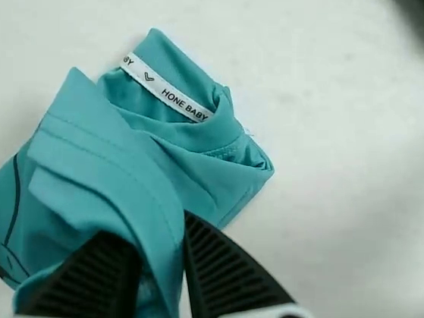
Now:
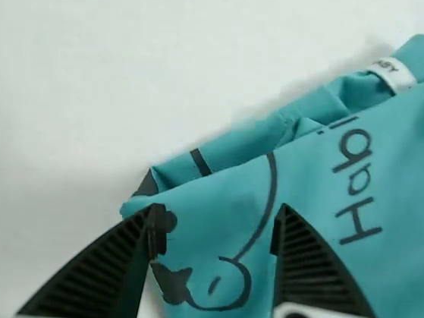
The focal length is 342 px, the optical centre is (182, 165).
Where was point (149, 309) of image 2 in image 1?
hidden
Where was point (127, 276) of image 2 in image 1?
on the gripper
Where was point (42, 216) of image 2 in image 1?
out of view
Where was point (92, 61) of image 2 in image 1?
out of view
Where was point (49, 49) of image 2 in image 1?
out of view
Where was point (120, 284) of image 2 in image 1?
on the gripper
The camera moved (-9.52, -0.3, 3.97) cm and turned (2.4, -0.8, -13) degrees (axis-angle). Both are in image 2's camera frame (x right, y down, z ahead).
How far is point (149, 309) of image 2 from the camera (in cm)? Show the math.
In image 1: hidden, so can't triangulate
Estimated depth: about 18.5 cm
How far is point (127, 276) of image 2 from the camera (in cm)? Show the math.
In image 1: it moves with the camera, so can't triangulate
Estimated depth: about 9.6 cm
